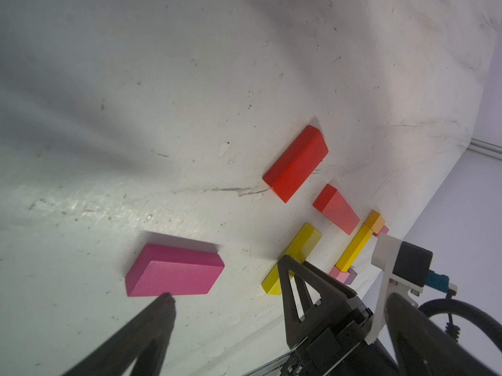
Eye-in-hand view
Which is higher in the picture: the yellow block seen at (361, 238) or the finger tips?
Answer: The yellow block seen at (361, 238)
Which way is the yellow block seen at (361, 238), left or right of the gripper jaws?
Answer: right
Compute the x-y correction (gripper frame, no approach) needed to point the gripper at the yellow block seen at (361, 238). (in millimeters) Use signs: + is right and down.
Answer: [143, 164]
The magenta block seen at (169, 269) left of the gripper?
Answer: Yes
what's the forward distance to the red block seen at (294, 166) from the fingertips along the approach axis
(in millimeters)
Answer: 100
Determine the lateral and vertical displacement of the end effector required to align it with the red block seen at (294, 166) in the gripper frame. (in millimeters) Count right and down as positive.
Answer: [10, -22]
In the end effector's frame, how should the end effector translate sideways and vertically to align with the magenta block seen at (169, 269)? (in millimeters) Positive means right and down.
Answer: [-75, 22]
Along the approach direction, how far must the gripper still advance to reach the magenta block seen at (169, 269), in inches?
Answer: 1.5
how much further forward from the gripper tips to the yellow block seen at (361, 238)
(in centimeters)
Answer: 23.8
